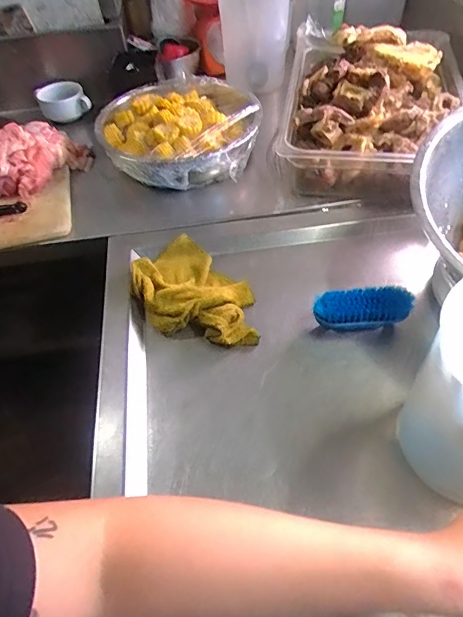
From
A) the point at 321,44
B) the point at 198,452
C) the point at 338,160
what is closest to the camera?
the point at 198,452

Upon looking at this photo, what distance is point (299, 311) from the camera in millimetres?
623

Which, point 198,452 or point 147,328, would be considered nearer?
point 198,452

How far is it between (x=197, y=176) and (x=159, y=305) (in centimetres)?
30.3

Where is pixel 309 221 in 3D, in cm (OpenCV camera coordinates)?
(13.7, -15.4, 73.7)

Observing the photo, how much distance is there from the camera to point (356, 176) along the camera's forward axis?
732 mm

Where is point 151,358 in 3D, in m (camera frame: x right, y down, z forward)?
(-0.110, 0.070, 0.580)

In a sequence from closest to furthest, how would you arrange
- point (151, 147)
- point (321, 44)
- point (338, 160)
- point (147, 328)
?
point (147, 328) → point (338, 160) → point (151, 147) → point (321, 44)

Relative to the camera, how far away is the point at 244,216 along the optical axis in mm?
731

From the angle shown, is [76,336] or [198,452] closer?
[198,452]

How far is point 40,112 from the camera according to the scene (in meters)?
1.08

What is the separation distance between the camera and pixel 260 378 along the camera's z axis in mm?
544

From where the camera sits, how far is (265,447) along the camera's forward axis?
1.608 feet

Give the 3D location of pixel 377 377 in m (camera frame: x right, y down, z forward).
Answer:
(0.187, 0.088, 0.537)

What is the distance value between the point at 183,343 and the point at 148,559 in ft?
1.23

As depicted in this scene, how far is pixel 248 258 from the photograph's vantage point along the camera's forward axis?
70.6 centimetres

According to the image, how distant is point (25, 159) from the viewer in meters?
0.81

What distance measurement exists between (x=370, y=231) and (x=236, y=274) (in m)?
0.24

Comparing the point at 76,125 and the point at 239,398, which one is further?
the point at 76,125

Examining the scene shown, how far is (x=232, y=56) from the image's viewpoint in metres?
1.03

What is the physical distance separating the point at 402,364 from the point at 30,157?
0.78 m

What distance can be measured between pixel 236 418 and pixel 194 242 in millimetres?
320

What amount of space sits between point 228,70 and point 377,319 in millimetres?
806
